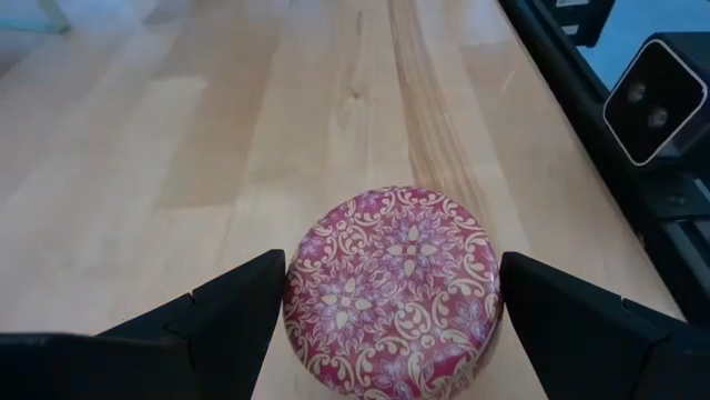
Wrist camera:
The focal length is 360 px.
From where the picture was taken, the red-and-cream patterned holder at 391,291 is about 96 millimetres away.
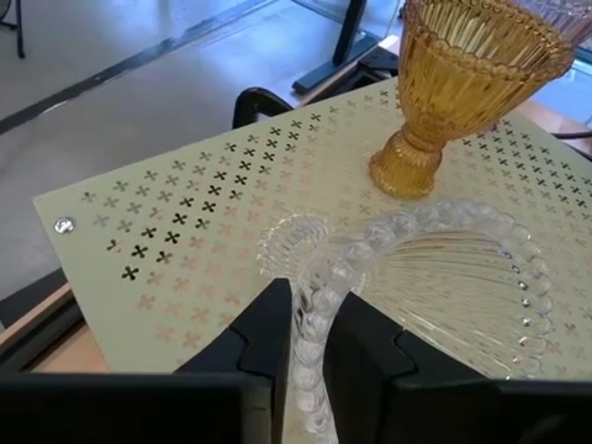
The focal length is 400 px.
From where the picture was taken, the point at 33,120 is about 1489 millimetres away.
